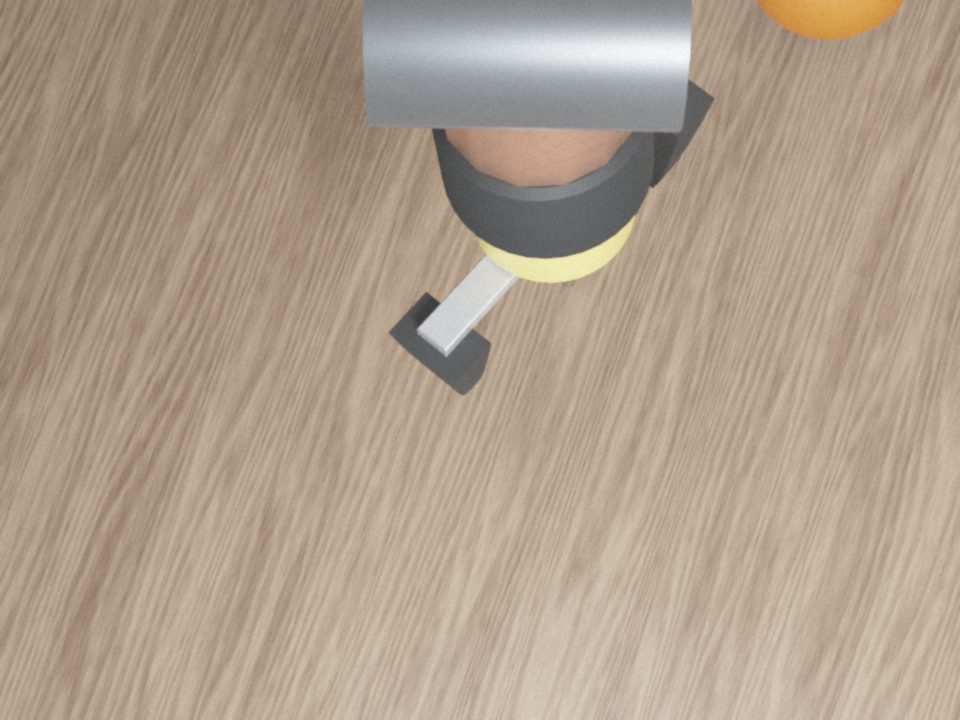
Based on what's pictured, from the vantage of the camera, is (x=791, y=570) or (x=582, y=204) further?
(x=791, y=570)

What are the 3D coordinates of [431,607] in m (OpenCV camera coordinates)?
(-0.020, 0.102, 1.105)

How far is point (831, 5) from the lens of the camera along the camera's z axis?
109.2 cm

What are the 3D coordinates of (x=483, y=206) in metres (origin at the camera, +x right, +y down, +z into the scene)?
(0.001, -0.049, 0.846)

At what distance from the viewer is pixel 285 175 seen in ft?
3.73

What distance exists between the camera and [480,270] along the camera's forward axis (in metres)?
0.91

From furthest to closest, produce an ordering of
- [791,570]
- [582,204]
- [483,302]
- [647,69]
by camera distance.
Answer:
[791,570]
[483,302]
[582,204]
[647,69]

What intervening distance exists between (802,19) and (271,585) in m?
0.32

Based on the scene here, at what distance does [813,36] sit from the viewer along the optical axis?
3.660 ft

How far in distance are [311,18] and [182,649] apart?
0.902ft

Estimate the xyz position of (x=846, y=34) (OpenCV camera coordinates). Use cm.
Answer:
(15.2, -13.5, 111.2)

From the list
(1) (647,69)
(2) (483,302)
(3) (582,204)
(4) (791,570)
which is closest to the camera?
(1) (647,69)

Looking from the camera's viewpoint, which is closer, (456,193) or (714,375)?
(456,193)

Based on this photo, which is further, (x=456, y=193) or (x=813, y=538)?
(x=813, y=538)

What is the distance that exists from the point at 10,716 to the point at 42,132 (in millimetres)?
248

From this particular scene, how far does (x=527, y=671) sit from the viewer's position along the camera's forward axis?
1.10m

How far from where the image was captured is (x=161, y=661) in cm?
110.1

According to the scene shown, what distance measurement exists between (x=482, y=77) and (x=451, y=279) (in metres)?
0.39

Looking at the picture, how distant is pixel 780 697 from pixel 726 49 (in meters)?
0.28

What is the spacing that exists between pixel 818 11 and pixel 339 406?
0.26 meters

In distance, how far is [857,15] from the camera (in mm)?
1097

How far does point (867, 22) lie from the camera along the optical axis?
3.624 ft

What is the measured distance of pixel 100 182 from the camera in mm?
1138
